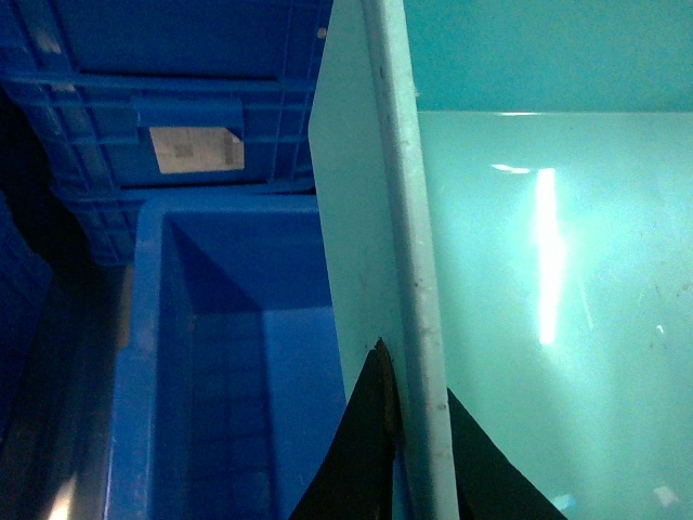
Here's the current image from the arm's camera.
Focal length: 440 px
I want to know how far point column 620, row 161 is from the camera.
(A) 8.0 in
(B) 13.6 in
A
What's the depth to the white label at column 194, row 151?
(A) 19.1 in
(B) 33.8 in
A
Under 20 in from the camera, point column 149, row 44?
(A) No
(B) Yes
B
What's the camera depth reading for point column 166, row 114?
(A) 93.8 in
(B) 16.7 in
(C) 29.7 in
(D) 52.8 in
B
Is point column 181, row 281 less than 8 in from the camera?
(A) No
(B) Yes
A
Which of these is closer to the viewer: point column 271, row 495 or point column 518, row 374?
(A) point column 518, row 374
(B) point column 271, row 495
A
